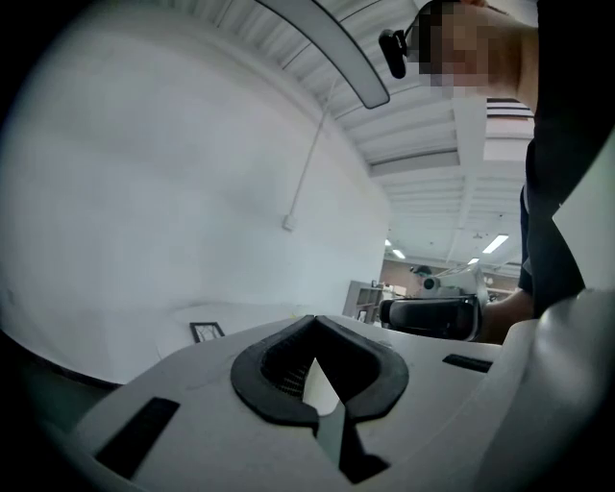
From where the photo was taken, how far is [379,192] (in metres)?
2.08

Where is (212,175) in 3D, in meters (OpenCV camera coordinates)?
(-0.543, -0.387, 0.664)

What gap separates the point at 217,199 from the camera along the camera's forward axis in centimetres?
70.1

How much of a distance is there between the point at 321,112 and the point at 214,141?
112.1cm

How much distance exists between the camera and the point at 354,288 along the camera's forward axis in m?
1.58

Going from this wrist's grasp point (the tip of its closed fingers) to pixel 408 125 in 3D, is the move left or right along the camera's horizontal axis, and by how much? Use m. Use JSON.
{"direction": "right", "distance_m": 0.956}

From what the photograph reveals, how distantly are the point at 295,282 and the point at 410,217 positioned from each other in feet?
8.97

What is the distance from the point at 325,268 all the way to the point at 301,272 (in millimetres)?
284

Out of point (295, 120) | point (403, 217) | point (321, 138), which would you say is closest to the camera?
point (295, 120)

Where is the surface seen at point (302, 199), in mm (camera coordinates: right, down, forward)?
(-73, -360, 1099)

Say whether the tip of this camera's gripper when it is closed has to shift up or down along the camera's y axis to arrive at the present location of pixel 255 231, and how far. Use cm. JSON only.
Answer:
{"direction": "up", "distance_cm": 14.4}

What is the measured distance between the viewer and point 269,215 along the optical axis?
0.93 meters

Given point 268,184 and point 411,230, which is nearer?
point 268,184

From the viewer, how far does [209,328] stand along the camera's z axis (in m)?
0.44

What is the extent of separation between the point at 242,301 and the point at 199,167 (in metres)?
0.82

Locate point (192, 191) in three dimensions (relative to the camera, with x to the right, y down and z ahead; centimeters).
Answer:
(-61.9, -28.1, 60.7)

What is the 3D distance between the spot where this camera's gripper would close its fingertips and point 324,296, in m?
1.33

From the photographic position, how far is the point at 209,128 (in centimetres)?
59.3

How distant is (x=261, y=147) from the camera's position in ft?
2.73

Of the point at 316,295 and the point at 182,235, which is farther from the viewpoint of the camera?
the point at 316,295

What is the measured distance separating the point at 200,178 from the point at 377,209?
7.018ft

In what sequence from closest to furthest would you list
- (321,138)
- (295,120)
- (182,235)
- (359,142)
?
1. (182,235)
2. (295,120)
3. (321,138)
4. (359,142)

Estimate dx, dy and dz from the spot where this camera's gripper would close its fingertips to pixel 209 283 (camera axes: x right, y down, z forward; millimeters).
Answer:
(-574, 161, 590)

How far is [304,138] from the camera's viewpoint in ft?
3.47

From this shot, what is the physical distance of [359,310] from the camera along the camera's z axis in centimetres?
185.2

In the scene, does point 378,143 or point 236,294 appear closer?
point 236,294

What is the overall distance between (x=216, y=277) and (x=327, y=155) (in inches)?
53.23
